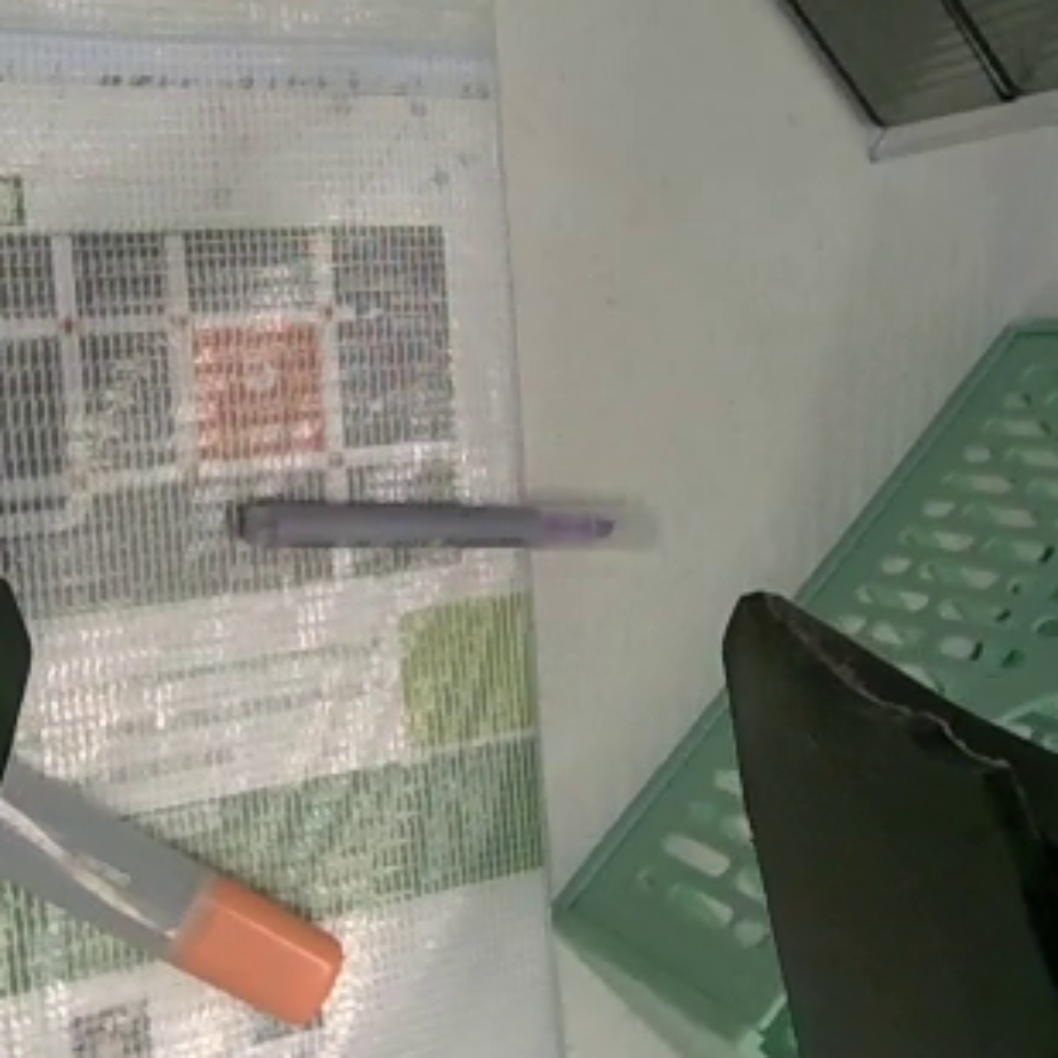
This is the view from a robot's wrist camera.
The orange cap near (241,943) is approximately 0.9 inches in width.
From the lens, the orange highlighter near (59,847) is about 12.3 inches away.
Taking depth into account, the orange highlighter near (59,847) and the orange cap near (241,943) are 2.0 inches apart.
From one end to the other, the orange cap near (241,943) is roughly 1.6 inches.
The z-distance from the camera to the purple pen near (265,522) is 13.3 inches.
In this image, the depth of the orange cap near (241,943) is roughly 12.8 inches.
